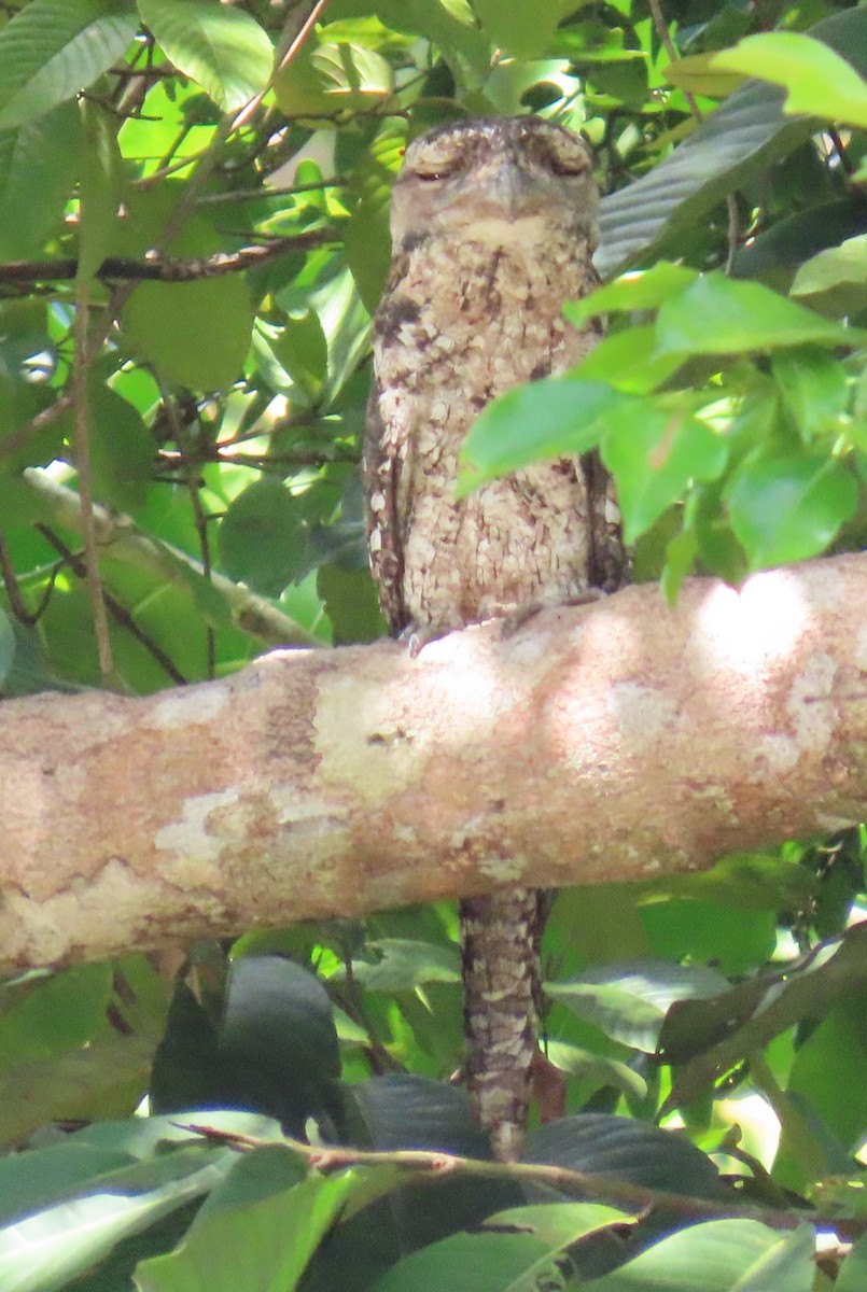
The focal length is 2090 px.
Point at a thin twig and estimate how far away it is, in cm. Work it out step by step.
Position in the image: (86, 483)
Edges: (79, 278), (110, 689)
Apparent size = sqrt((110 - 79)^2 + (689 - 278)^2) = 412 px
Physical size ≈ 21.9 cm
Distance = focal length * physical size / apparent size = 2090 * 21.9 / 412 = 111.1 cm
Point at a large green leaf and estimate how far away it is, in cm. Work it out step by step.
Position in the image: (625, 1154)
Edges: (529, 1133), (717, 1175)
Apparent size = sqrt((717 - 529)^2 + (1175 - 1133)^2) = 193 px
Physical size ≈ 9.1 cm
Distance = focal length * physical size / apparent size = 2090 * 9.1 / 193 = 98.5 cm
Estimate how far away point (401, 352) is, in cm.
123.2
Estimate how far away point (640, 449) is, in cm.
61.7
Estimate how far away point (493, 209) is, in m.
1.227
